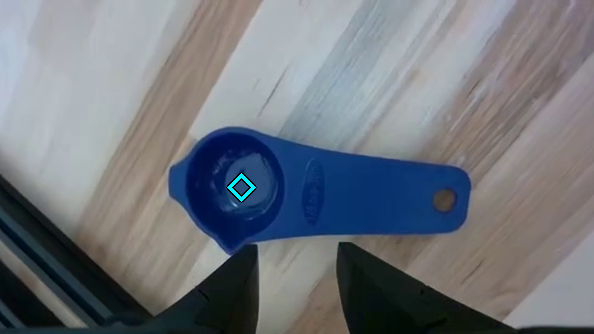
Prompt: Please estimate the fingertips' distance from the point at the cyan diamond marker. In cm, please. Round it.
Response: approx. 8 centimetres

